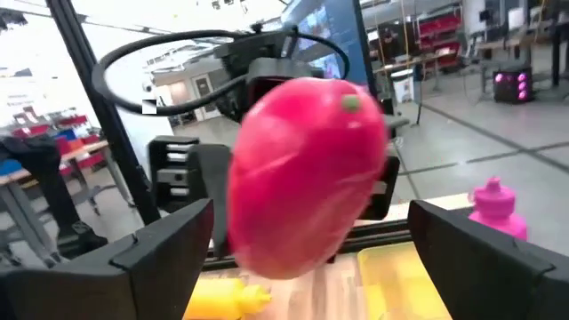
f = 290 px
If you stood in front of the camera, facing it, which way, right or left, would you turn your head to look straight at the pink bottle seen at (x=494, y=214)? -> left
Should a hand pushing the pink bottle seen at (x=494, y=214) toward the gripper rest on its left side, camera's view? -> no
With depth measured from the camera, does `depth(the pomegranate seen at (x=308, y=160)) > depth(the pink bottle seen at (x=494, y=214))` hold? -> no
